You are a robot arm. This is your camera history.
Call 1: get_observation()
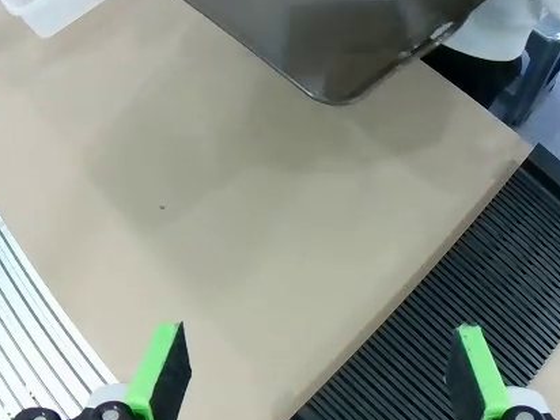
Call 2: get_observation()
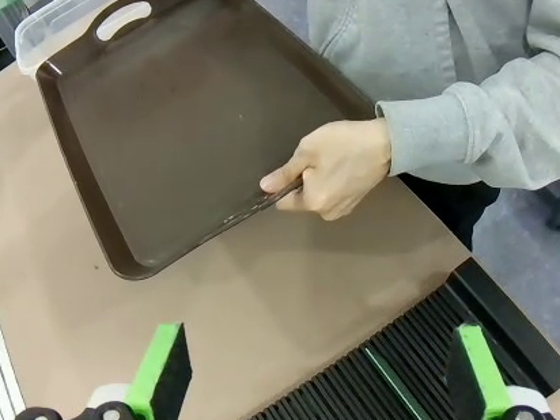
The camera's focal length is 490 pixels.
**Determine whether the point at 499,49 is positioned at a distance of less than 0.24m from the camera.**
No

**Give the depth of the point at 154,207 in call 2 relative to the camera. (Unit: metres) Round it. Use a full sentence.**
Relative to the camera, the point at 154,207 in call 2 sits at a depth of 0.48m.

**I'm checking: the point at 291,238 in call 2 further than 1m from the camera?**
No

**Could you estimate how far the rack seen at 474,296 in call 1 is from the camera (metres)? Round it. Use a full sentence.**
The estimated depth of the rack seen at 474,296 in call 1 from the camera is 0.53m.

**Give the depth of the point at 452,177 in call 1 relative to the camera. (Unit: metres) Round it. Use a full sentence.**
The distance between the lens and the point at 452,177 in call 1 is 0.60m.

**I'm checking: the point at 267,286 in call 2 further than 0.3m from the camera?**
Yes

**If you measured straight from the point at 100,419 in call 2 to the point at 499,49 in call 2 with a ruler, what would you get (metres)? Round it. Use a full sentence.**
In the real scene, the point at 100,419 in call 2 and the point at 499,49 in call 2 are separated by 0.51m, point to point.

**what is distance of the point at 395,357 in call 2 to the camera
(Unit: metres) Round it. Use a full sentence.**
Along the camera's viewing axis, the point at 395,357 in call 2 is 0.50m out.

